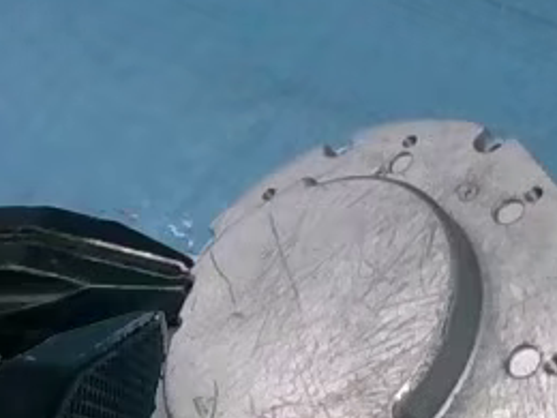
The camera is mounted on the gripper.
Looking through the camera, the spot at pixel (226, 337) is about 13.8 cm away.
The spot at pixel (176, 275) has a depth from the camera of 15.7 cm.
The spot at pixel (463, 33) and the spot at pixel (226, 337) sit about 13.0 cm from each other.
